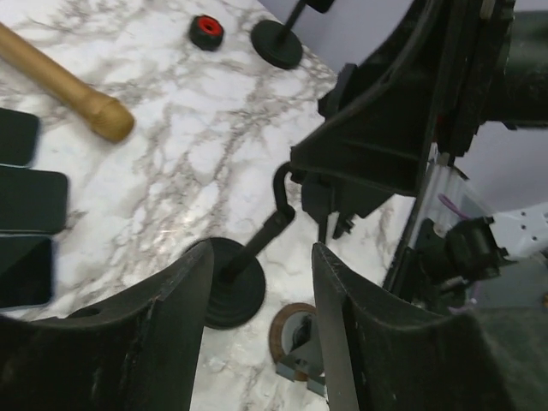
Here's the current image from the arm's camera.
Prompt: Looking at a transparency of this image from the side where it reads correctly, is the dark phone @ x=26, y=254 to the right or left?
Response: Left

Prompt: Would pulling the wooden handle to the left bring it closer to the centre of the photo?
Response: No

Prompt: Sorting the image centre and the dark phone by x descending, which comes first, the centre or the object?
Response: The centre

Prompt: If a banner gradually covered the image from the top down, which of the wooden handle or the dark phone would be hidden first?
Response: The wooden handle

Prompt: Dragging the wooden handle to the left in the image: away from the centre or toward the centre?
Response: Away from the centre

